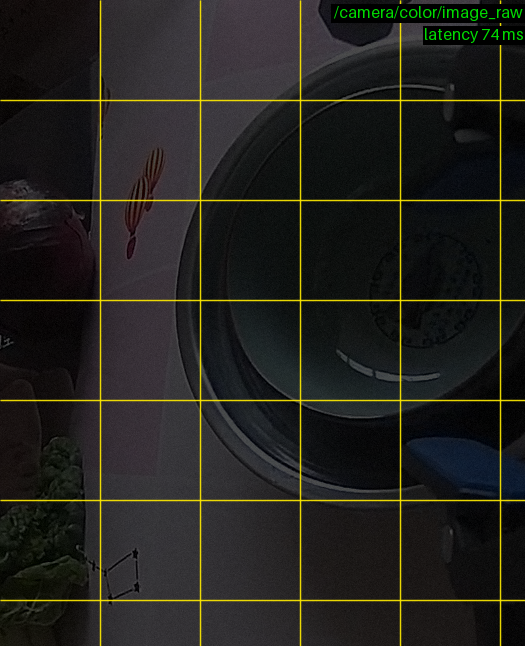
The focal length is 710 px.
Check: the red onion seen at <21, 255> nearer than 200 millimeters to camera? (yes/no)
no
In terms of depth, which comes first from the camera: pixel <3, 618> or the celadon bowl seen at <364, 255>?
the celadon bowl seen at <364, 255>
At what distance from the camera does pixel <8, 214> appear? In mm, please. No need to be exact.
399 millimeters
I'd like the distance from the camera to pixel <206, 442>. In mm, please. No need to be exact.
307 millimeters
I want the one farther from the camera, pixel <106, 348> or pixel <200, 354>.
pixel <106, 348>
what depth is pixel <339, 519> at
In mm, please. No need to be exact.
265 millimeters
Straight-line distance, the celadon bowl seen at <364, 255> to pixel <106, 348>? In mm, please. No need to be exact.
183 millimeters
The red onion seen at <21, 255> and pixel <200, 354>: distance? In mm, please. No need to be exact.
186 millimeters
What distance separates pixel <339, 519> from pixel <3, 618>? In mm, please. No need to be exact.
191 millimeters
